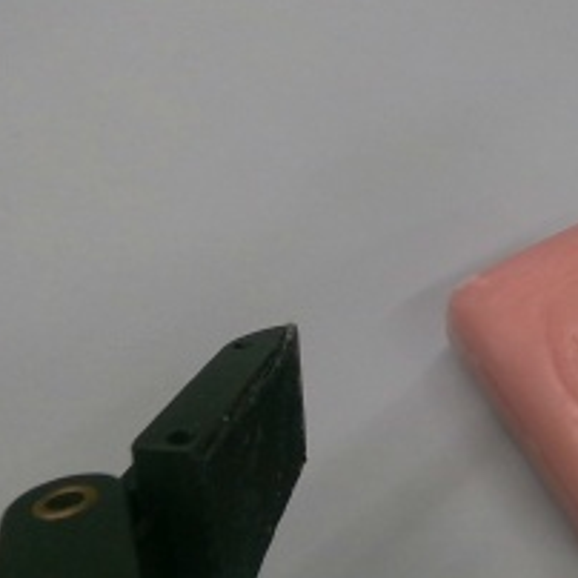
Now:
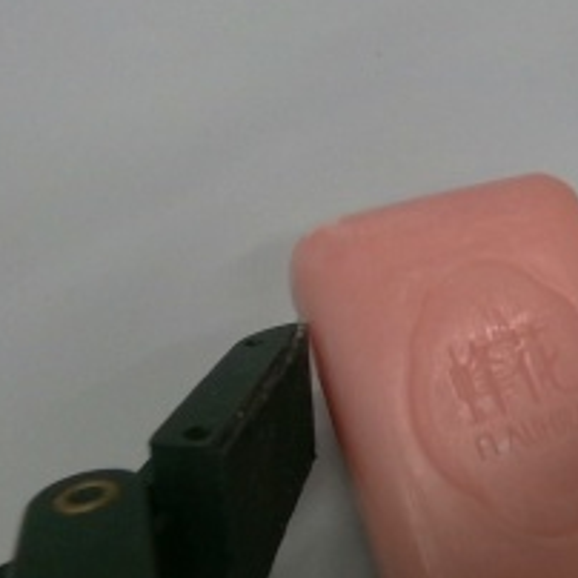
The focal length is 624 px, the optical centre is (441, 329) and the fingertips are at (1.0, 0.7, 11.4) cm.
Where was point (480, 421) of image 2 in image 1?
out of view
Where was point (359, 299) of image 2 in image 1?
[509, 314]
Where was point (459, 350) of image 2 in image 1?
out of view
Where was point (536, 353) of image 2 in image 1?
out of view
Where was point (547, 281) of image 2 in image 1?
out of view
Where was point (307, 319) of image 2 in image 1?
[471, 339]
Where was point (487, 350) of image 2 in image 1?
out of view
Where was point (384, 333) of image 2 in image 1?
[530, 332]
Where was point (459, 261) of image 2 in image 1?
[567, 282]
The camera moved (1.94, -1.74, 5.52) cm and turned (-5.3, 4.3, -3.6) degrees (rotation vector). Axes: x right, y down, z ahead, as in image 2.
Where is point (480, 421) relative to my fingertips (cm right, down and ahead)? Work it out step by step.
Same point in image 1: out of view, so can't triangulate
Depth by eye ≈ 9.0 cm
Right of the camera = (x − centre x) × depth ÷ focal length = (480 − 441) × 9.0 ÷ 624 = 0.6 cm
Down from the camera = (y − centre y) × depth ÷ focal length = (421 − 329) × 9.0 ÷ 624 = 1.3 cm
From the fingertips = (right, down, depth) − fingertips = (0.6, 1.3, 9.0) − (1.0, 0.7, 11.4) = (-0.4, 0.6, -2.4) cm
Would the fingertips close on that exact spot? yes
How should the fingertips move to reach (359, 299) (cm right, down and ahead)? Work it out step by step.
Same point in image 1: (509, 314)
Lens distortion: small
Corrected for the turn = (509, 314) rotated by (5.3, -4.3, 3.6) degrees = (465, 259)
Disparity in x = 465 − 359 = 106 px
Pixels from centre = 465 − 441 = 24 px
Depth = (focal length × move right − pixels from centre × move ahead) ÷ disparity = (624 × 1.94 − 24 × 5.52) ÷ 106 = (1210.56 − 132.48) ÷ 106 = 1078.08 ÷ 106 = 10.2 cm
Right of the camera = (x − centre x) × depth ÷ focal length = (359 − 441) × 10.2 ÷ 624 = -1.3 cm
Down from the camera = (y − centre y) × depth ÷ focal length = (299 − 329) × 10.2 ÷ 624 = -0.5 cm
From the fingertips = (right, down, depth) − fingertips = (-1.3, -0.5, 10.2) − (1.0, 0.7, 11.4) = (-2.3, -1.2, -1.2) cm
Would the fingertips close on that exact spot? maybe
